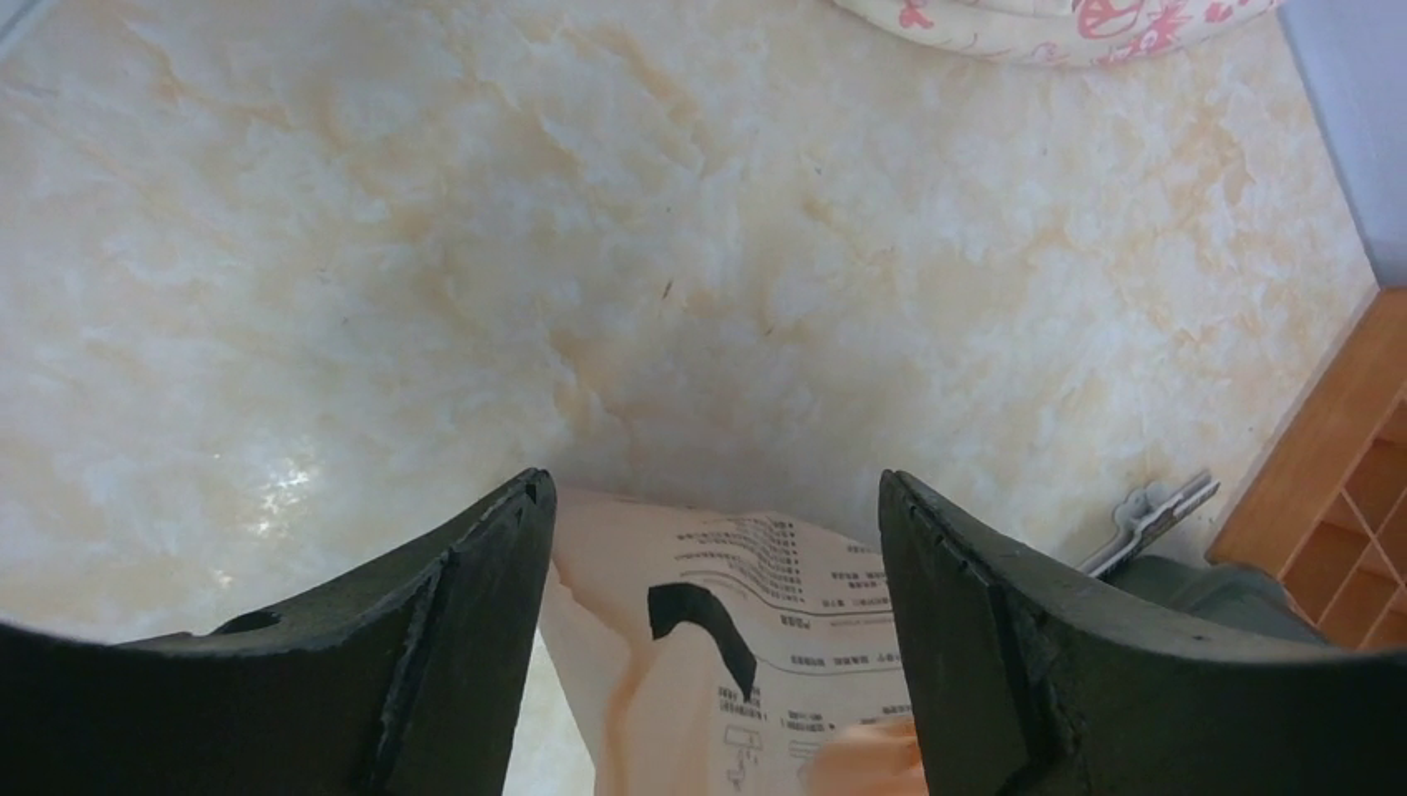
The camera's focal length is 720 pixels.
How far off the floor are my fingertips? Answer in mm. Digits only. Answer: 173
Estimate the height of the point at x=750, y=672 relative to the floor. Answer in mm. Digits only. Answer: 115
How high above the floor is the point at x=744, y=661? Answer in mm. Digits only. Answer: 113
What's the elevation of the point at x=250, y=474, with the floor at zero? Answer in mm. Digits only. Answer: 0
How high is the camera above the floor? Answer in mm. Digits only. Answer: 301
